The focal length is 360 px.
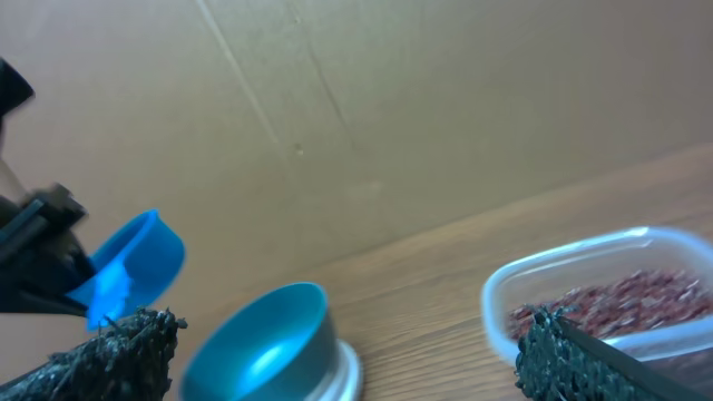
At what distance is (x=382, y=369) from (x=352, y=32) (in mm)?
473

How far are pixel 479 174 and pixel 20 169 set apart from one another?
101.8 cm

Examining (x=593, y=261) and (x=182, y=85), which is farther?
(x=182, y=85)

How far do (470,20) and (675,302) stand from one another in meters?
0.421

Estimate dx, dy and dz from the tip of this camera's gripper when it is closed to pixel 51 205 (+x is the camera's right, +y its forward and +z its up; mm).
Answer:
(-204, 148, 30)

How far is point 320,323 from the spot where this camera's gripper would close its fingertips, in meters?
0.255

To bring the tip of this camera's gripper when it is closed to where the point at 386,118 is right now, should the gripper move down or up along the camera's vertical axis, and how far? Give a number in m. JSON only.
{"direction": "up", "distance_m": 0.166}

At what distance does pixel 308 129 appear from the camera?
2.070 ft

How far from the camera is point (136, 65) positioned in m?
0.673

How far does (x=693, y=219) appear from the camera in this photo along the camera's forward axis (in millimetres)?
368

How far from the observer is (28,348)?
0.792 meters

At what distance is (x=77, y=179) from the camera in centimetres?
80.8

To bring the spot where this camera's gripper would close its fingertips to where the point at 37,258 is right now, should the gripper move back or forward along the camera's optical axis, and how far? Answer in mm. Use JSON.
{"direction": "forward", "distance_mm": 147}

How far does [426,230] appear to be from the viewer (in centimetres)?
63.8

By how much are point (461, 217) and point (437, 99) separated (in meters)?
0.202

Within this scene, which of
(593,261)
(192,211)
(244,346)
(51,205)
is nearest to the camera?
(51,205)

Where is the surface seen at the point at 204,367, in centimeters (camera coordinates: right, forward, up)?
(-16.2, 39.0, -18.3)

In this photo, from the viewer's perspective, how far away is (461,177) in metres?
0.593

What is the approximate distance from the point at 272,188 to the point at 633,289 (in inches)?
22.16

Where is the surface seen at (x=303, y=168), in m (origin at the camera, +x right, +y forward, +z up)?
(-0.091, 0.659, 0.055)

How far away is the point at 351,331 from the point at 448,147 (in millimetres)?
319

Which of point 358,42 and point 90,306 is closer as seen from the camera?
point 90,306

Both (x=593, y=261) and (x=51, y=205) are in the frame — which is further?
(x=593, y=261)

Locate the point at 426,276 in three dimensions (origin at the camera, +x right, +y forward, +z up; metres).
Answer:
(0.102, 0.508, -0.109)

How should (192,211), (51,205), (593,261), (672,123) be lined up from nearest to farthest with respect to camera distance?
(51,205) < (593,261) < (672,123) < (192,211)

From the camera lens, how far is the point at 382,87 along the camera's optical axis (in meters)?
0.574

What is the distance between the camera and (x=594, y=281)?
0.308 metres
